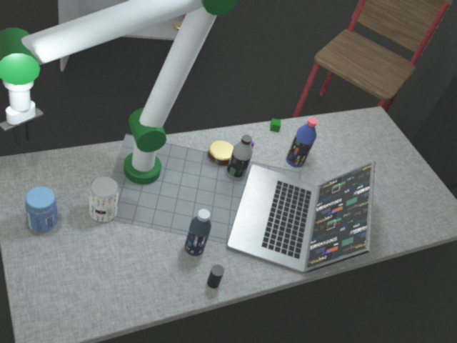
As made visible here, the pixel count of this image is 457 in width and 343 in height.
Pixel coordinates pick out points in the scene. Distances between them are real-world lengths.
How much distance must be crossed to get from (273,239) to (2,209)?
73.4cm

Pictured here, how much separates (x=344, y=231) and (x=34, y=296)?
802 millimetres

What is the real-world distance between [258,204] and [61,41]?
2.392ft

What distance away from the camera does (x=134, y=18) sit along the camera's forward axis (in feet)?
3.62

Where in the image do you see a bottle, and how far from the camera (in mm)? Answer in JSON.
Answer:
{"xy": [240, 158], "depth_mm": 1524}

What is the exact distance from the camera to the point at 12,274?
4.074ft

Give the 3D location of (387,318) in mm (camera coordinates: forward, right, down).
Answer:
(2201, 678, 627)

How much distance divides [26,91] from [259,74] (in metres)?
2.15

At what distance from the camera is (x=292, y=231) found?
4.893 feet

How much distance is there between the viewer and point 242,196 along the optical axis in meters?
1.54

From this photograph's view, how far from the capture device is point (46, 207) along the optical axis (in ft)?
4.16

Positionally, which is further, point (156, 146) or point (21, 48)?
point (156, 146)

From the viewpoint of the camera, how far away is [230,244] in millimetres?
1417

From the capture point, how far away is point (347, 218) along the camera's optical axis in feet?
4.66

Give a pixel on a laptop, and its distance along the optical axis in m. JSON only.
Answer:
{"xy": [304, 219], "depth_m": 1.532}

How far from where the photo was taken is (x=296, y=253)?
144.2 centimetres

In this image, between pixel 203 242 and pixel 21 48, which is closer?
pixel 21 48

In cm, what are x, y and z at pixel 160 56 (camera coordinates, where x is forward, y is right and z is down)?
(308.4, -40.8, -69.0)

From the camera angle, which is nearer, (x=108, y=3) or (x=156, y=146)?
(x=156, y=146)
